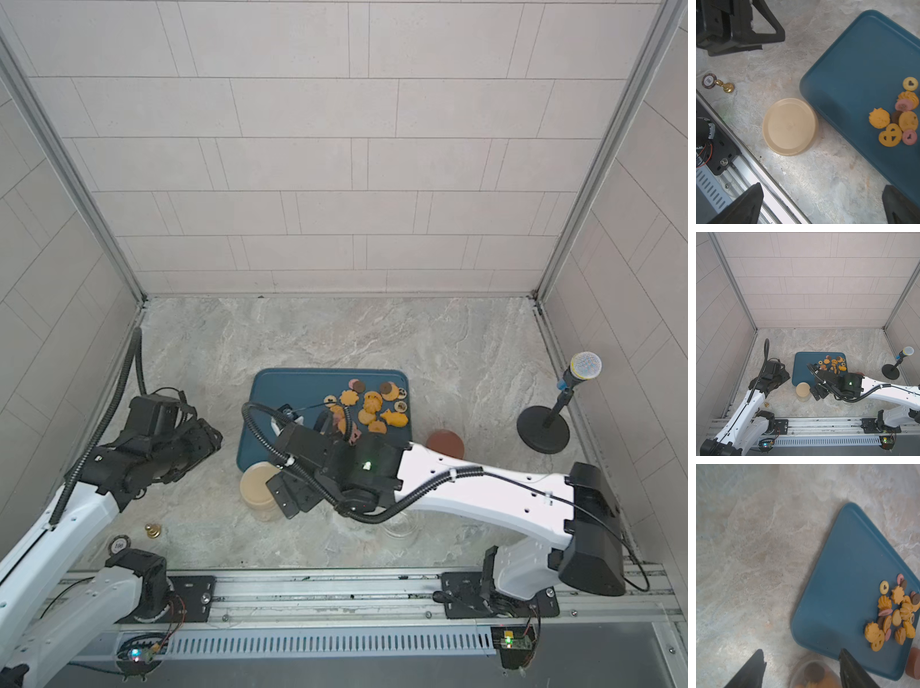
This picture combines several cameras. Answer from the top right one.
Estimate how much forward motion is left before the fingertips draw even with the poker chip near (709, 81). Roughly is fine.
0.28 metres.
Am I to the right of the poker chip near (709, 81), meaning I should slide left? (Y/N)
Y.
